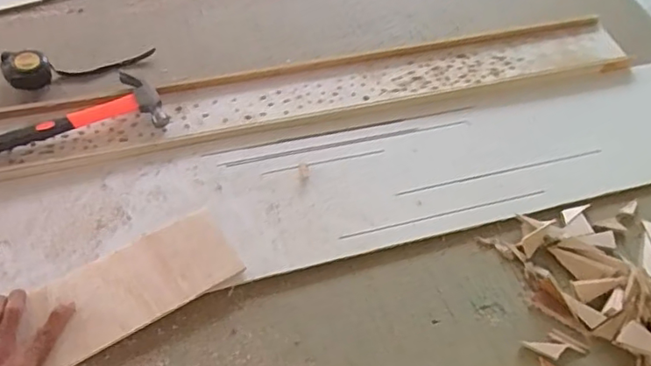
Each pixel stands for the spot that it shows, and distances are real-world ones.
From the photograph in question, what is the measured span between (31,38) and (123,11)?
155 mm

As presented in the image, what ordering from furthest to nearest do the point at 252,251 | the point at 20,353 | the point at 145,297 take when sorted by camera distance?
the point at 252,251 > the point at 145,297 > the point at 20,353

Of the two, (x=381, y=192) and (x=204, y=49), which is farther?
(x=204, y=49)

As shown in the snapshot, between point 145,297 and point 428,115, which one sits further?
point 428,115

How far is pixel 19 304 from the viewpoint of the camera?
0.561m

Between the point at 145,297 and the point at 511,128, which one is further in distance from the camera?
the point at 511,128

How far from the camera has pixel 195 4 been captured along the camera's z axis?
962 millimetres

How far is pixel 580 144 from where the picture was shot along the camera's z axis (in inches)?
34.03

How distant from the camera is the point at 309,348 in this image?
0.636 metres

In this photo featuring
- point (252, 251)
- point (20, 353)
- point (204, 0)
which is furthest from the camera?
point (204, 0)

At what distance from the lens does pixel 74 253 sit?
64.6cm

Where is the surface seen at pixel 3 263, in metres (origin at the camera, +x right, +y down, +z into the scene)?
(-0.383, 0.096, 0.622)

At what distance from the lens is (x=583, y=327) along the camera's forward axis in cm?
69.3

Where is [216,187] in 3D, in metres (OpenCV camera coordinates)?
(-0.146, 0.007, 0.729)

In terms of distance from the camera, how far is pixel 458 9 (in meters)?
1.046

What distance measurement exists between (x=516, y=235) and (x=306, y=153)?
11.86 inches

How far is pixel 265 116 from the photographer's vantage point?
0.813 meters

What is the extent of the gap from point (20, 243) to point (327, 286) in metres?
0.382

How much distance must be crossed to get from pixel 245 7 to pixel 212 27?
7.0 cm

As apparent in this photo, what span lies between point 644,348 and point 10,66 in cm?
88.8

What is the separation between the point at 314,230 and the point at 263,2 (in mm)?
459

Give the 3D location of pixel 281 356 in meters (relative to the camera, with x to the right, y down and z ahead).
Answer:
(-0.051, 0.200, 0.622)

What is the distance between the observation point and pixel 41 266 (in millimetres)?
629
